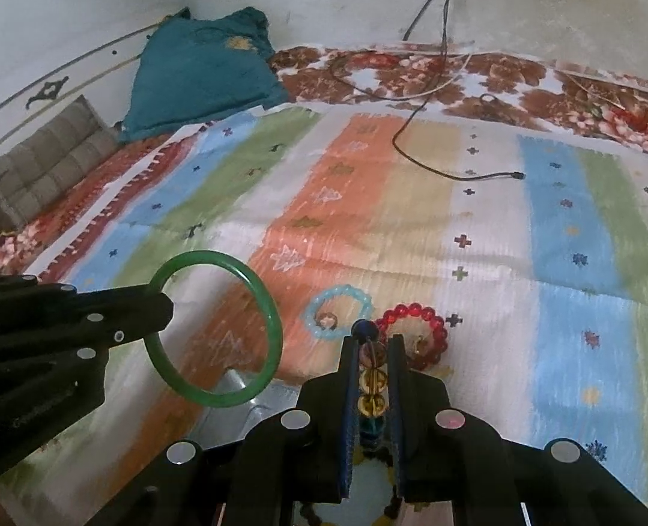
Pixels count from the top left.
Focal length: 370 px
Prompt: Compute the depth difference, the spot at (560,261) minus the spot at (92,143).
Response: -0.361 m.

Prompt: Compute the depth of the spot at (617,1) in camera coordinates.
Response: 0.518 m.

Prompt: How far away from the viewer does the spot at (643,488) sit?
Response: 0.165 m.

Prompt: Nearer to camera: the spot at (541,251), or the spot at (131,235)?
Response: The spot at (541,251).

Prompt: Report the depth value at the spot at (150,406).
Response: 0.287 m.

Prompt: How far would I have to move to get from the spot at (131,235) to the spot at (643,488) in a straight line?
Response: 0.660 m.

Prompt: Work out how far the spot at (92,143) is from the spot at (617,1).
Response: 1.326 m.

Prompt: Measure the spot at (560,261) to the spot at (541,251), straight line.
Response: 0.027 m.

